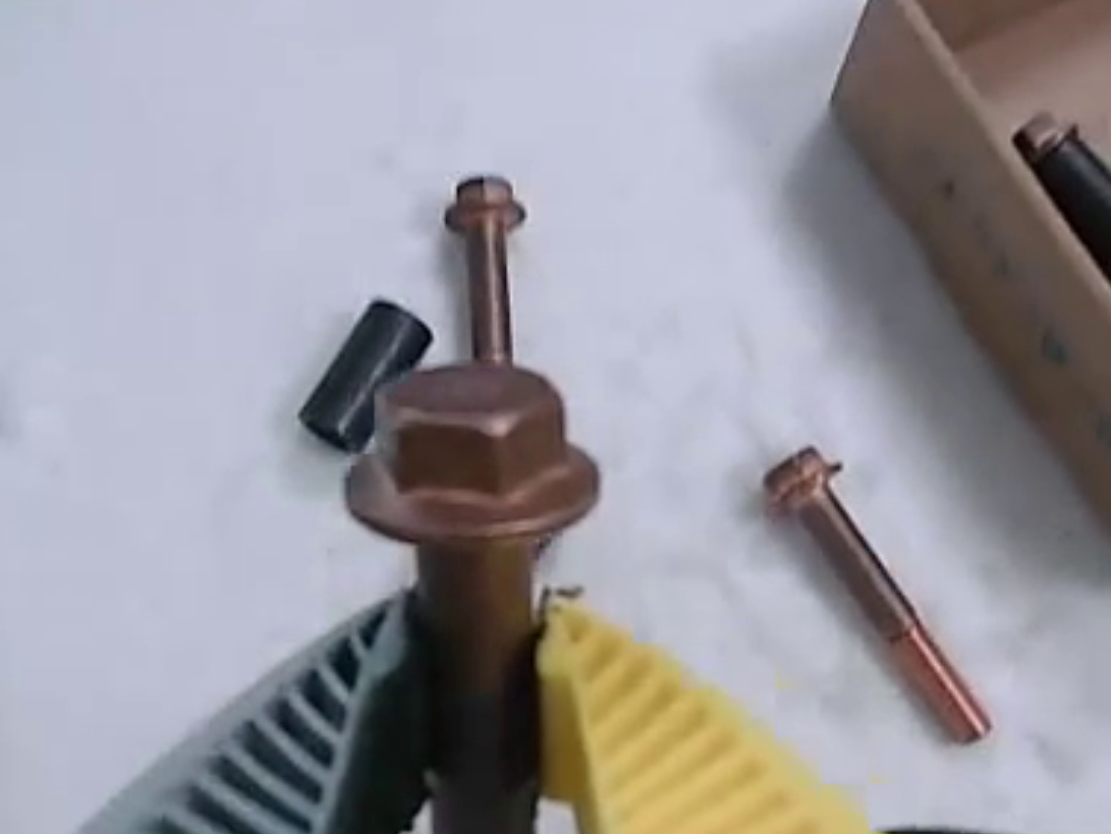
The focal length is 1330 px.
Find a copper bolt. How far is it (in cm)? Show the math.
Pixel: (797, 487)
Opposite edges: (788, 457), (956, 741)
Apparent span = sqrt((956 - 788)^2 + (741 - 457)^2) = 330 px
Real span ≈ 7.3 cm
Depth = focal length * real span / apparent span = 1330 * 7.3 / 330 = 29.4 cm
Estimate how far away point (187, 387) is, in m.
0.33
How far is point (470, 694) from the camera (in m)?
0.12
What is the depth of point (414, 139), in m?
0.35
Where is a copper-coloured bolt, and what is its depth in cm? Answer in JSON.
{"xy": [475, 472], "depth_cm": 11.0}
